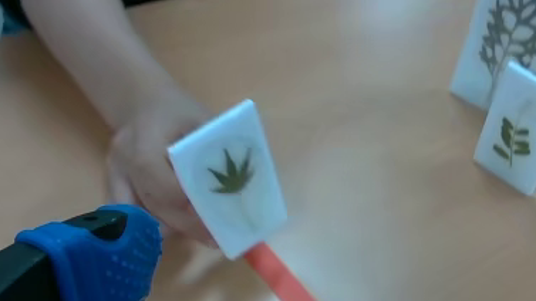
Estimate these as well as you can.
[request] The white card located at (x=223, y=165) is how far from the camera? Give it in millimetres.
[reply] 326 mm.
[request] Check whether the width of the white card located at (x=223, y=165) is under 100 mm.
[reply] Yes.
